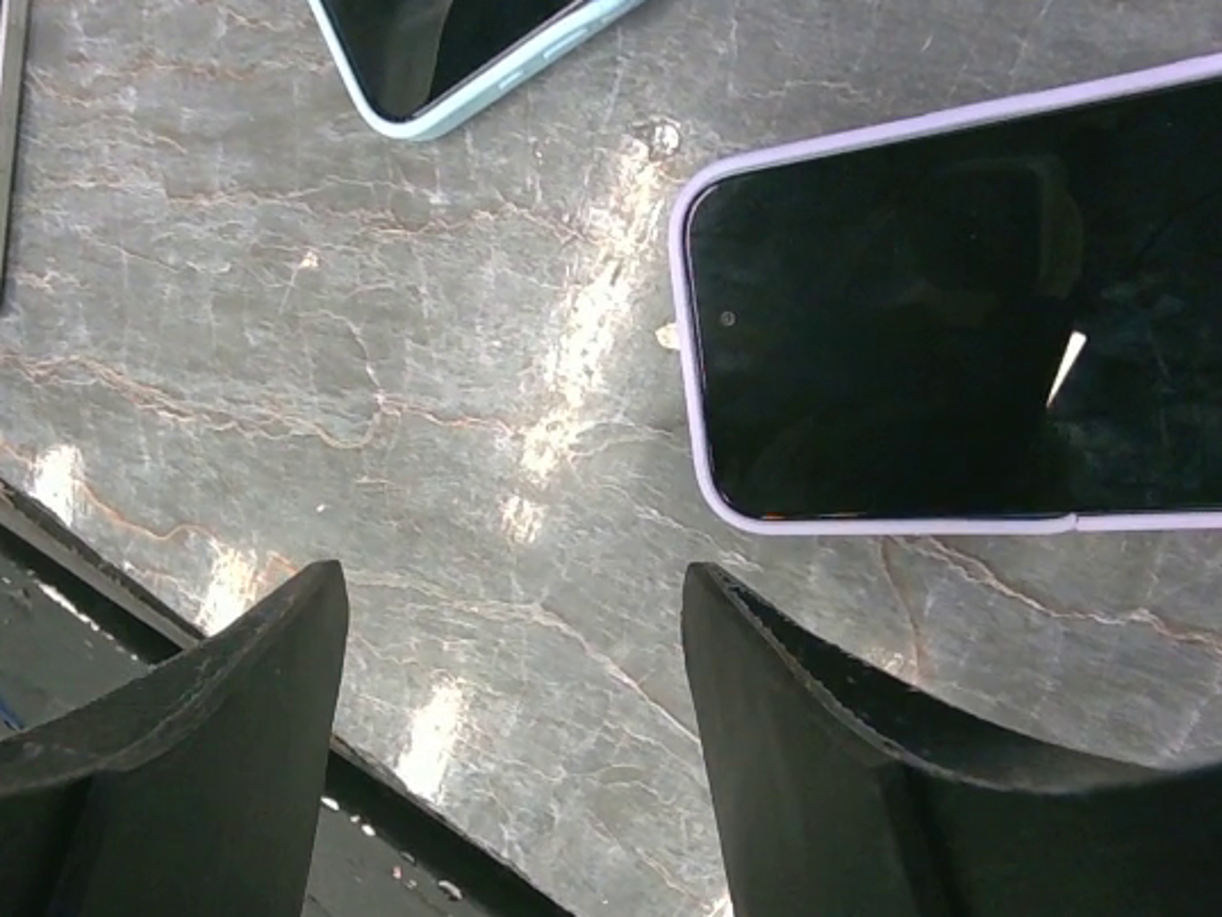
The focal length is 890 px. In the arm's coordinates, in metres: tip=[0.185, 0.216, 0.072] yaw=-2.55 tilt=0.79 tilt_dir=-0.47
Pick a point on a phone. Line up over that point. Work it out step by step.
Phone: at (968, 319)
Where the gripper would land: (637, 501)
Error right in the picture ≈ 0.066 m
Error up in the picture ≈ 0.042 m
Picture right, in the arm's axes = (cos(yaw), sin(yaw)) = (cos(-2.55), sin(-2.55)) = (-0.830, -0.558)
Picture up, in the arm's axes = (-sin(yaw), cos(yaw)) = (0.558, -0.830)
Move = error right × picture right + error up × picture up = 0.066 × (-0.830, -0.558) + 0.042 × (0.558, -0.830) = (-0.031, -0.072) m
Goal = tip + move = (0.185, 0.216) + (-0.031, -0.072) = (0.154, 0.144) m
Distance to move = √((-0.031)² + (-0.072)²) = 0.078 m
Lined up to begin with (within 0.02 m)? 0.078 ≥ 0.02, so no
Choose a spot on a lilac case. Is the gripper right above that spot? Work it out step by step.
Lilac case: at (708, 178)
Where the gripper would land: (637, 501)
Error right in the picture ≈ 0.018 m
Error up in the picture ≈ 0.068 m
Picture right, in the arm's axes = (cos(yaw), sin(yaw)) = (cos(-2.55), sin(-2.55)) = (-0.830, -0.558)
Picture up, in the arm's axes = (-sin(yaw), cos(yaw)) = (0.558, -0.830)
Move = error right × picture right + error up × picture up = 0.018 × (-0.830, -0.558) + 0.068 × (0.558, -0.830) = (0.023, -0.066) m
Goal = tip + move = (0.185, 0.216) + (0.023, -0.066) = (0.208, 0.150) m
Distance to move = √(0.023² + (-0.066)²) = 0.070 m
Lined up (within 0.02 m)? 0.070 ≥ 0.02, so no
